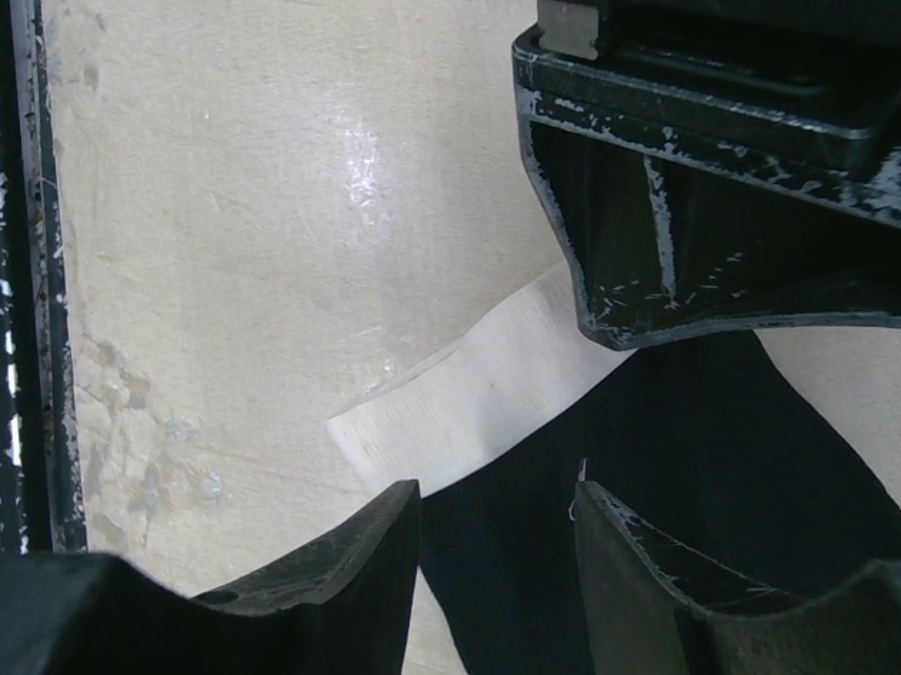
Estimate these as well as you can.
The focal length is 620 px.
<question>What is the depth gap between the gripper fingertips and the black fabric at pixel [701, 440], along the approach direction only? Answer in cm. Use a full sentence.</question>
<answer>The approach depth from the fingertips to the black fabric at pixel [701, 440] is about 3.5 cm.</answer>
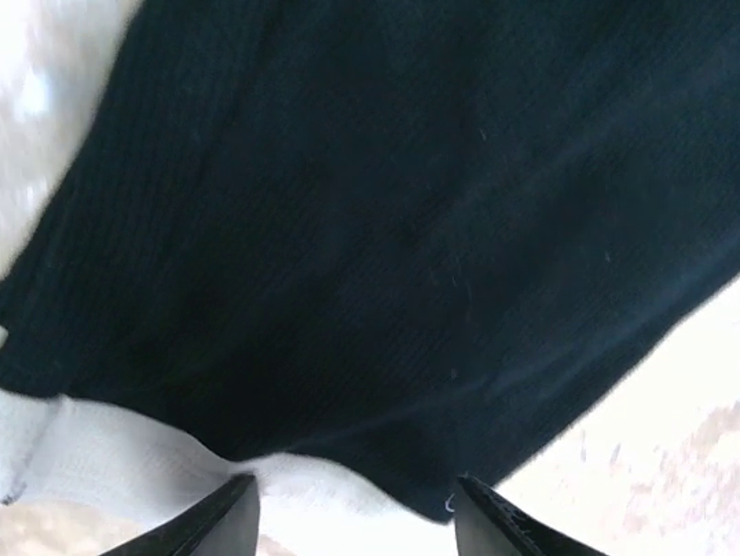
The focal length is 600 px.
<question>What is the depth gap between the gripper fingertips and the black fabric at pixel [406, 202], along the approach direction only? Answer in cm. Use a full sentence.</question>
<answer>The approach depth from the fingertips to the black fabric at pixel [406, 202] is about 2.0 cm.</answer>
